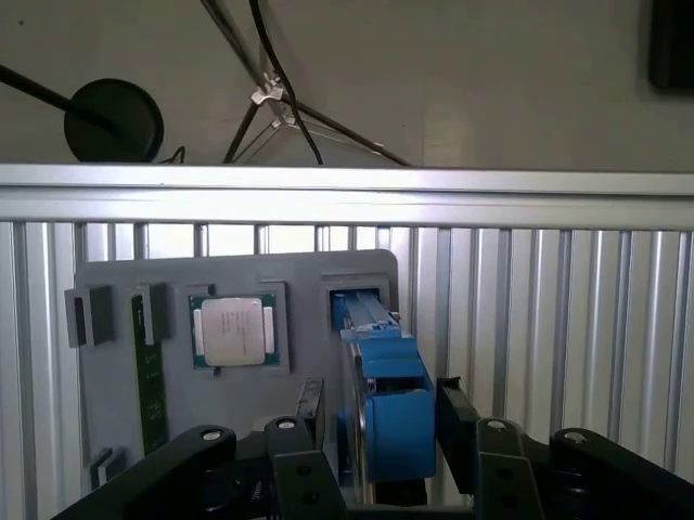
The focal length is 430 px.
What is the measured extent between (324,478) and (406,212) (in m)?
0.215

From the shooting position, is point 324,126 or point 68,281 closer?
point 68,281

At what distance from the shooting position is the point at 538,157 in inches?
42.43

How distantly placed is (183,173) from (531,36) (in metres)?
1.108

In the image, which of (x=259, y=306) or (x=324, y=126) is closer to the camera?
(x=259, y=306)

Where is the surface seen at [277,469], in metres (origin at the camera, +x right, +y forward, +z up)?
(-0.014, 0.088, -0.042)

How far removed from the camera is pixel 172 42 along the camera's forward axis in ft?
3.477

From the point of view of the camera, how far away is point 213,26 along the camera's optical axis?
1.060 metres

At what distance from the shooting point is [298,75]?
3.479ft

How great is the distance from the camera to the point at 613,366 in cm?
28.7

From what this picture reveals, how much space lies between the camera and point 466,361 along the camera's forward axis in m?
0.286

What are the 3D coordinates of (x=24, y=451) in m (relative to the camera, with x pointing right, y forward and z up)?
(-0.216, 0.285, -0.124)

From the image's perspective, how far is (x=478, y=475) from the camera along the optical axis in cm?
8.6

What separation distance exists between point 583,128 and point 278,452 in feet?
4.006

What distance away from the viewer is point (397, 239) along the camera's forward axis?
28.3 cm

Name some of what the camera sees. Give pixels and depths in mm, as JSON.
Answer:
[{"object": "green memory stick", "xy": [153, 384], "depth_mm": 266}, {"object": "square silver CPU chip", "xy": [233, 330], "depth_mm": 263}]

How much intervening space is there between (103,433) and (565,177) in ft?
1.145
